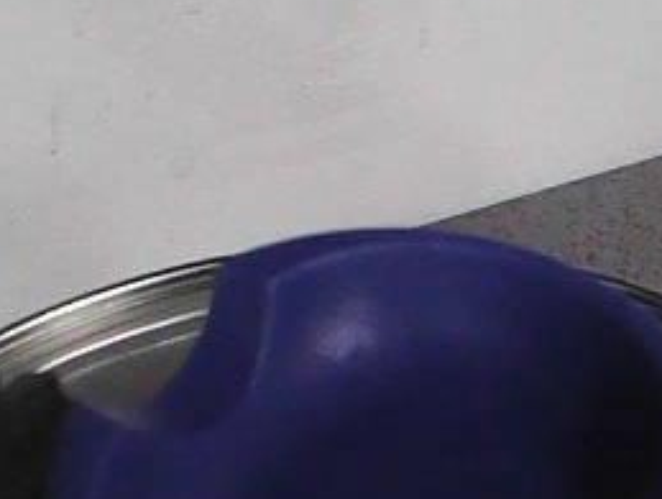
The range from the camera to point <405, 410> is 127 mm.
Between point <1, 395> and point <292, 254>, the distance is 35 mm.
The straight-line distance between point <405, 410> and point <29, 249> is 297 mm.
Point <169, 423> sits 119 mm from the camera.
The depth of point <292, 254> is 131 mm.
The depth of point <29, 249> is 405 mm.
